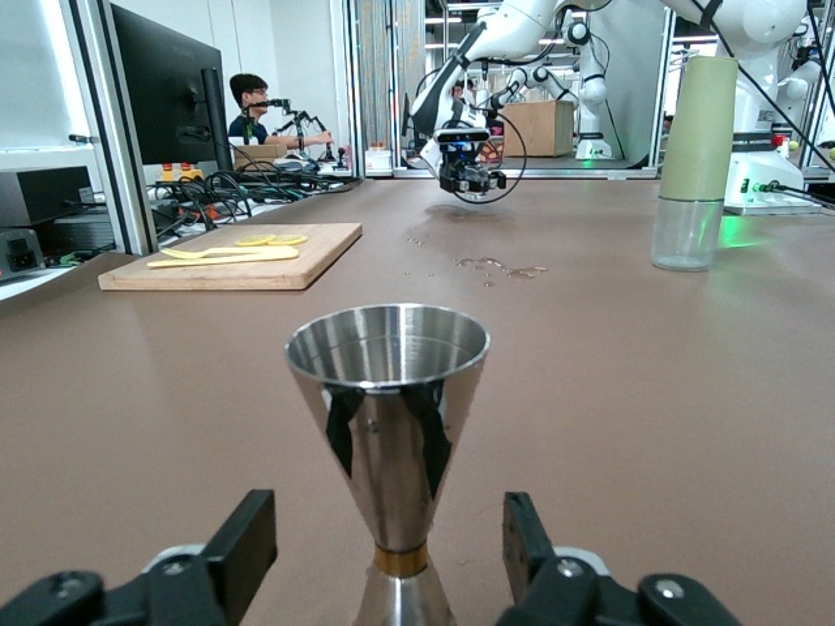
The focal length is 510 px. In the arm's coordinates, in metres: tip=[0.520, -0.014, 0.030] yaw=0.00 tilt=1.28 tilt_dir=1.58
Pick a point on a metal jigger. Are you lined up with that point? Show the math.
Metal jigger: at (372, 385)
Spot straight below the gripper: (398, 606)
Error right in the picture: about 0.004 m
Error up in the picture: about -0.044 m (measured parallel to the ground, though from here the point appears above the landing spot)
Picture right, in the arm's axes = (cos(yaw), sin(yaw)) = (cos(0.00), sin(0.00)) = (1.000, 0.000)
Picture up, in the arm's axes = (-sin(yaw), cos(yaw)) = (0.000, 1.000)
Move = error right * picture right + error up * picture up = 0.004 * (1.000, 0.000) + (-0.044) * (0.000, 1.000) = (0.004, -0.044) m
New position = tip + move = (0.520, -0.014) + (0.004, -0.044) = (0.524, -0.058) m
Length of the move = sqrt(0.004^2 + (-0.044)^2) = 0.044 m
Lined up (within 0.02 m)? 0.044 >= 0.02, so no
